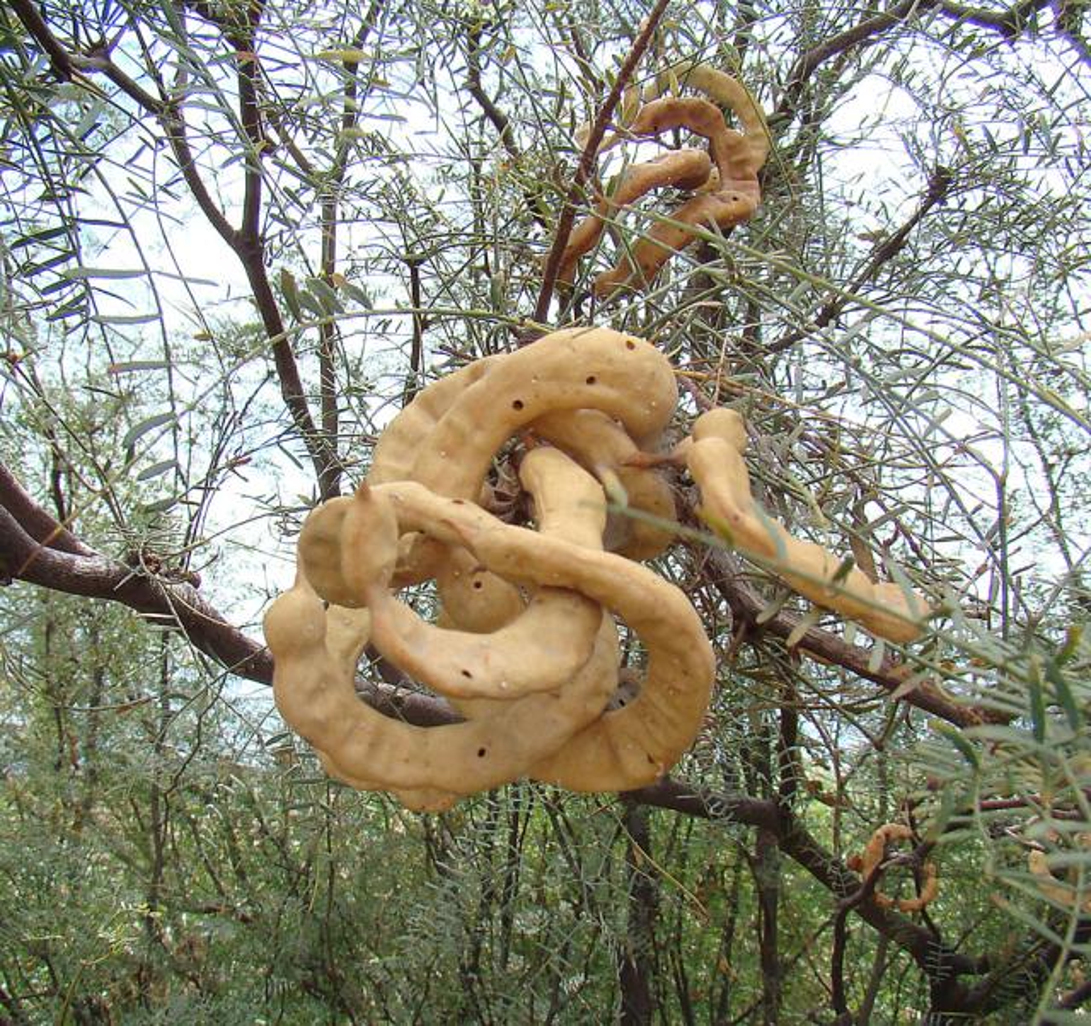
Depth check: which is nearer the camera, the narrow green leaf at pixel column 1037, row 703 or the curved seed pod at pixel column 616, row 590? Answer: narrow green leaf
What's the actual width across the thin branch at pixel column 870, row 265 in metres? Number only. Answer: 0.005
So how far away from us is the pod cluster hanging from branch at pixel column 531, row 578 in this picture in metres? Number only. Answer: 0.268
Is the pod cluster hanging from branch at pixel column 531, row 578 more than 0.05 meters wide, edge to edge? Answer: Yep
